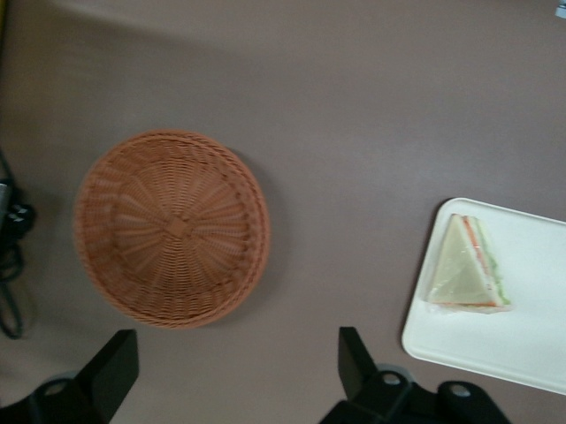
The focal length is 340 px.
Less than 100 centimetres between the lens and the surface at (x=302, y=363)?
Yes.

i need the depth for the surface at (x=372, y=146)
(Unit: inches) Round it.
About 21 inches.

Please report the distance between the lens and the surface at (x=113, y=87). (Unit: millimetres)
About 538 millimetres.

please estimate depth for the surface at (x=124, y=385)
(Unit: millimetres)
About 132 millimetres.

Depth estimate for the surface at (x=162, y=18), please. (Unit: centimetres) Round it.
About 53 centimetres.

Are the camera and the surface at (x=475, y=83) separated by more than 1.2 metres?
No.

